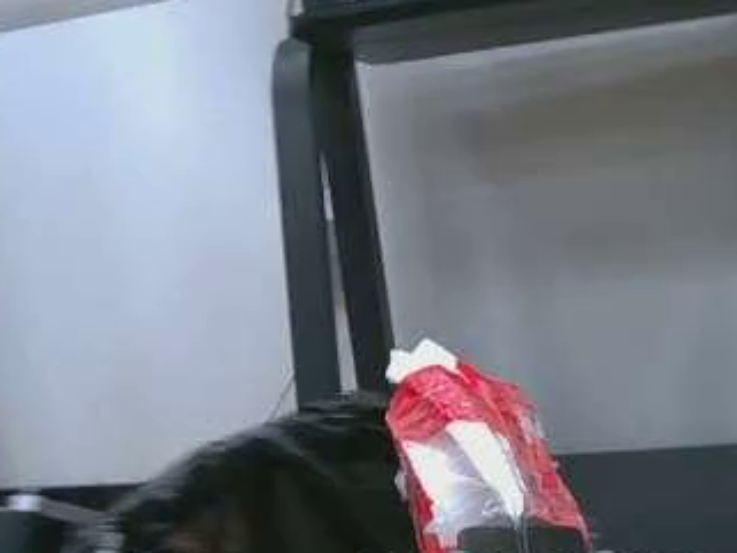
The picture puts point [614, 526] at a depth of 841mm.
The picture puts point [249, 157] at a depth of 1174mm.
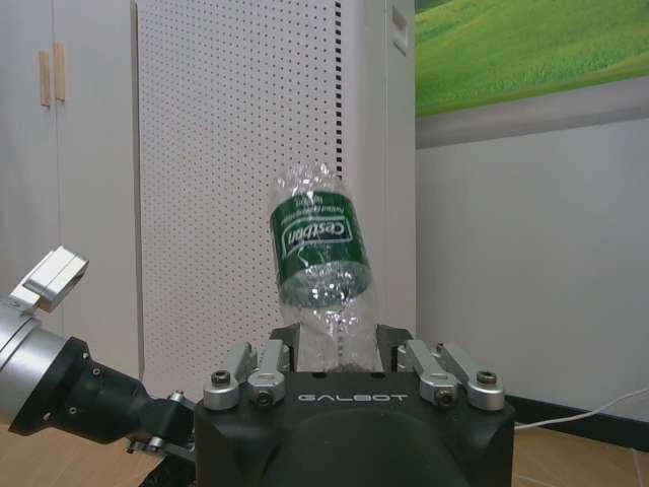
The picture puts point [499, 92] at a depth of 955mm.
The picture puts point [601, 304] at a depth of 856mm.
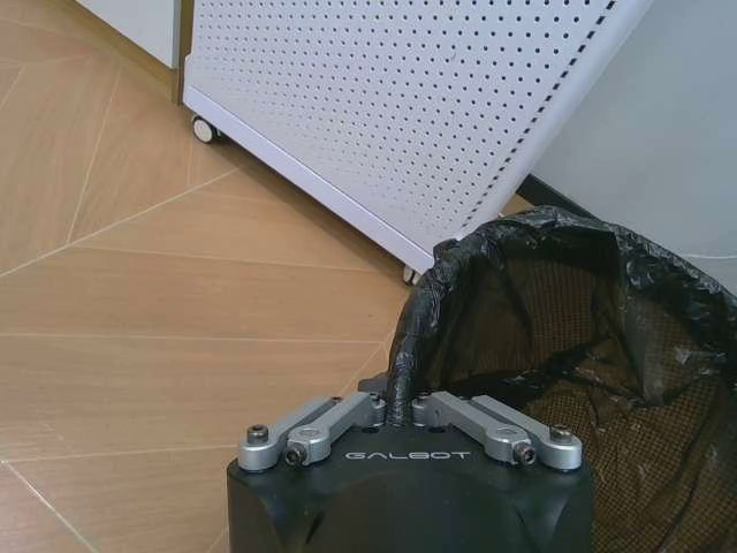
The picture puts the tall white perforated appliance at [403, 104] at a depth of 583mm.
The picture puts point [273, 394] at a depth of 566mm.
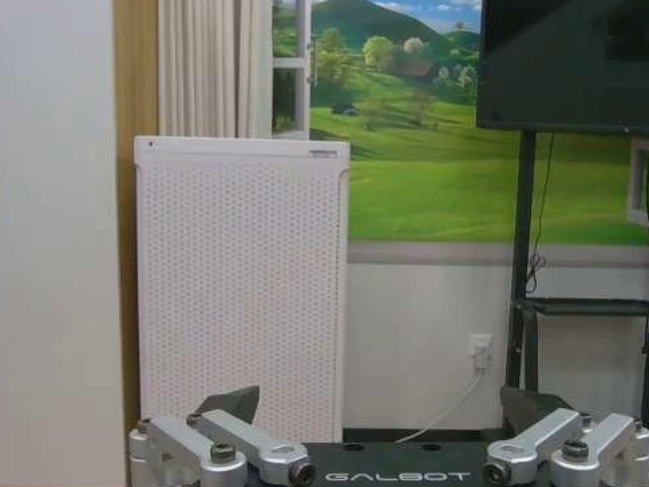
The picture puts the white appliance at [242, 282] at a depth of 1415mm.
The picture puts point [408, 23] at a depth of 1863mm.
